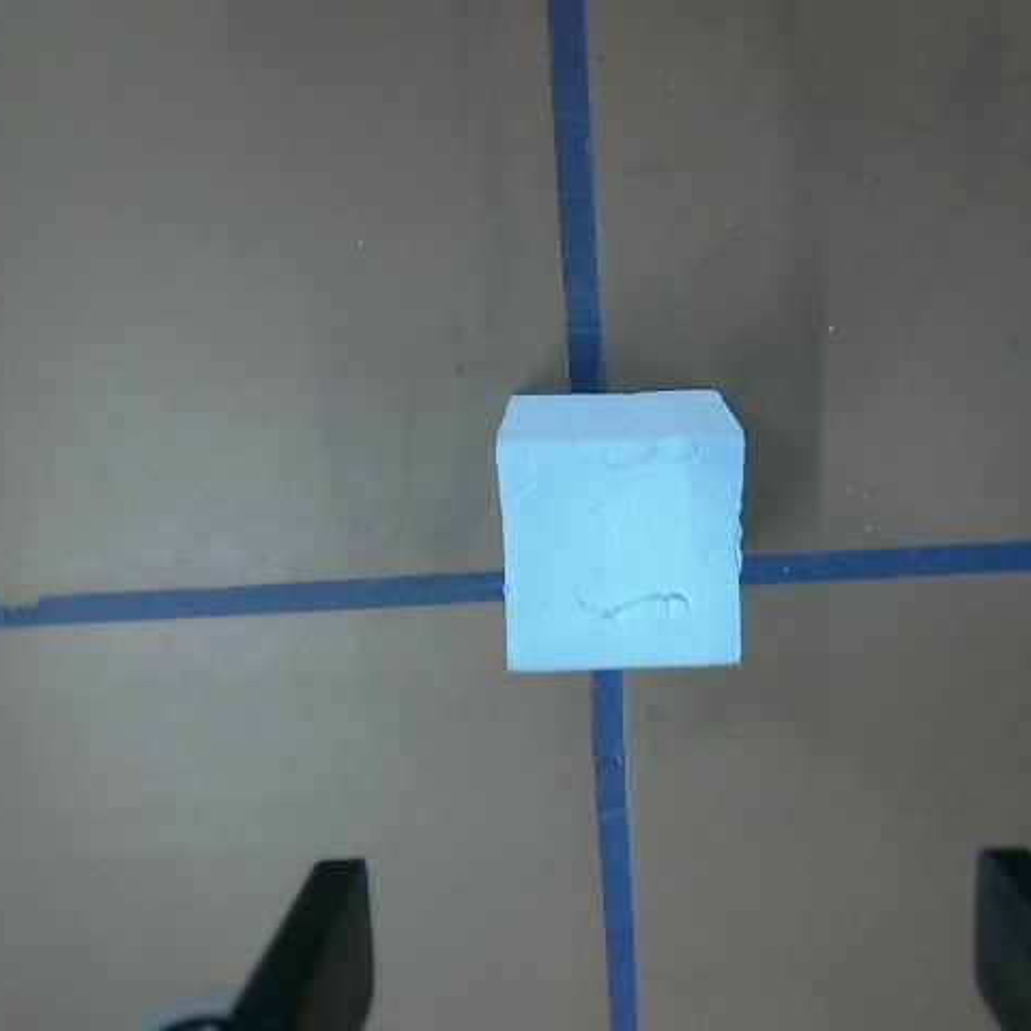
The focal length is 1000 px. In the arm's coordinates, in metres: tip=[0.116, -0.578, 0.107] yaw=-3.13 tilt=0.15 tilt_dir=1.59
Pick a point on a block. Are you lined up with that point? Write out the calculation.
Block: at (619, 484)
Where the gripper would land: (634, 608)
Error right in the picture ≈ -0.003 m
Error up in the picture ≈ 0.047 m
Picture right, in the arm's axes = (cos(yaw), sin(yaw)) = (cos(-3.13), sin(-3.13)) = (-1.000, -0.012)
Picture up, in the arm's axes = (-sin(yaw), cos(yaw)) = (0.012, -1.000)
Move = error right × picture right + error up × picture up = -0.003 × (-1.000, -0.012) + 0.047 × (0.012, -1.000) = (0.004, -0.047) m
New position = tip + move = (0.116, -0.578) + (0.004, -0.047) = (0.120, -0.625) m
Distance to move = √(0.004² + (-0.047)²) = 0.047 m
Lined up (within 0.02 m)? 0.047 ≥ 0.02, so no
